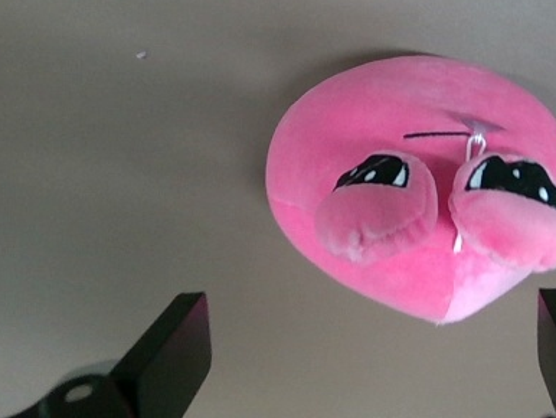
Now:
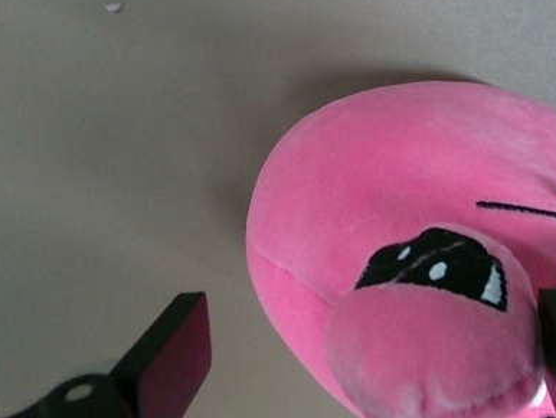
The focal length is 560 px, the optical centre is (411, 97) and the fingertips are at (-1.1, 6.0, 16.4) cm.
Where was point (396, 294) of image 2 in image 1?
[345, 191]
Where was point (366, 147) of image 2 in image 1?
[330, 114]
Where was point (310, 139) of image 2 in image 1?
[295, 119]
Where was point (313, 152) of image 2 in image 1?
[297, 126]
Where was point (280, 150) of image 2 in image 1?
[278, 131]
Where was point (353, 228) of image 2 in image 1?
[328, 168]
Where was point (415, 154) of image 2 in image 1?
[361, 113]
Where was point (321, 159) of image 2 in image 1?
[303, 130]
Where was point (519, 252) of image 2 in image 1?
[431, 160]
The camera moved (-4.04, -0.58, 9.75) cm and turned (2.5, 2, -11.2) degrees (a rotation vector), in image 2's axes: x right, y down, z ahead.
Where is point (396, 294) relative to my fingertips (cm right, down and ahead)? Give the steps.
Match in image 1: (345, 191)
Lens distortion: small
Without the rotation = (345, 191) rotated by (-2.5, -2, 11.2) degrees = (305, 200)
Shift in y = 200 - 294 = -94 px
Pixels from centre = 200 - 97 = 103 px
Depth = (focal length × move down - pixels from centre × move ahead) / shift = (560 × (-0.58) - 103 × 9.75) / (-94) = (-324.8 - 1004.25) / (-94) = -1329.05 / (-94) = 14.1 cm
Right of the camera = (x - centre x) × depth / focal length = (396 - 411) × 14.1 / 560 = -0.4 cm
Down from the camera = (y - centre y) × depth / focal length = (294 - 97) × 14.1 / 560 = 5.0 cm
Offset = (right, down, depth) - fingertips = (-0.4, 5.0, 14.1) - (-1.1, 6.0, 16.4) = (0.7, -1.0, -2.3) cm
Would closing now pinch that exact spot? maybe
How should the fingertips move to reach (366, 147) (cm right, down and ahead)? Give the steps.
Match in image 1: (330, 114)
Lens distortion: small
Without the rotation = (330, 114) rotated by (-2.5, -2, 11.2) degrees = (306, 120)
Shift in x = 306 - 366 = -60 px
Pixels from centre = 306 - 411 = -105 px
Depth = (focal length × move right - pixels from centre × move ahead) / shift = (560 × (-4.04) - (-105) × 9.75) / (-60) = (-2262.4 - (-1023.75)) / (-60) = -1238.65 / (-60) = 20.6 cm
Right of the camera = (x - centre x) × depth / focal length = (366 - 411) × 20.6 / 560 = -1.7 cm
Down from the camera = (y - centre y) × depth / focal length = (147 - 97) × 20.6 / 560 = 1.8 cm
Offset = (right, down, depth) - fingertips = (-1.7, 1.8, 20.6) - (-1.1, 6.0, 16.4) = (-0.6, -4.2, 4.2) cm
Would closing now pinch that exact spot? no
